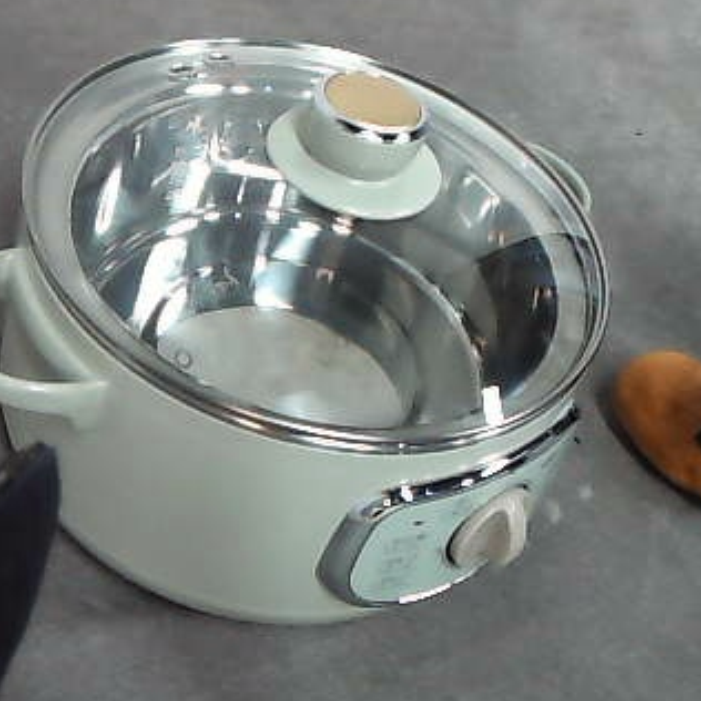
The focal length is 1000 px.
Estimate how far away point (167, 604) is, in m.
0.420
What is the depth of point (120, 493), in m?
0.366
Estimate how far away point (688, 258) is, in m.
0.708
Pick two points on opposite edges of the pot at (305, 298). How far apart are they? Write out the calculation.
Physical span ~ 22.9 cm
Opposite edges: (23, 182), (545, 484)
Span in the image = sqrt((545 - 23)**2 + (484 - 182)**2) = 603 px
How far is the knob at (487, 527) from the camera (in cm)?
38.2
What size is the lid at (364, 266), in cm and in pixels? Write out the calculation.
Physical span ~ 23.4 cm
Opposite edges: (37, 130), (588, 360)
Span in the image = sqrt((588 - 37)**2 + (360 - 130)**2) = 597 px
